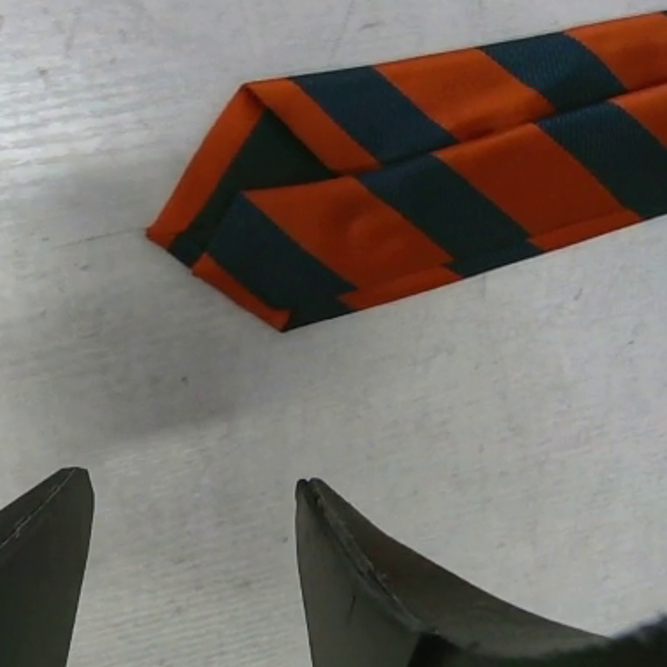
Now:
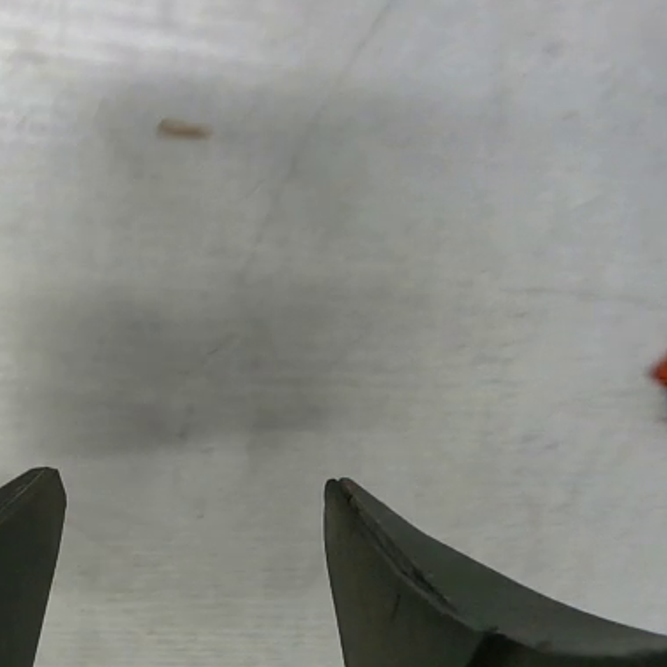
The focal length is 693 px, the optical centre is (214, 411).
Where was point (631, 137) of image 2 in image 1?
[113, 76]
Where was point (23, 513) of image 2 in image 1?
on the gripper
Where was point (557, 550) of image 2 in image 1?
[242, 478]
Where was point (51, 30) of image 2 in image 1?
out of view
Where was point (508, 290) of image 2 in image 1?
[63, 248]
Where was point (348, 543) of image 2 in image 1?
on the gripper
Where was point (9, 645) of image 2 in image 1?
on the gripper
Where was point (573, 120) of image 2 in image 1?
[47, 76]
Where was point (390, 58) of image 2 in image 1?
out of view
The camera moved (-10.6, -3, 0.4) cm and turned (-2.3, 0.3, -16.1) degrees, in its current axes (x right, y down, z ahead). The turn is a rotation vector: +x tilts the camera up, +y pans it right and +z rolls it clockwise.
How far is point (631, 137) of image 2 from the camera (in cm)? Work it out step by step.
In image 1: (113, 76)
Lens distortion: too large to triangulate
Depth ≈ 17.3 cm
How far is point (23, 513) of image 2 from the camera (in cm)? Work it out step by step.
In image 1: it moves with the camera, so can't triangulate
Depth ≈ 12.2 cm
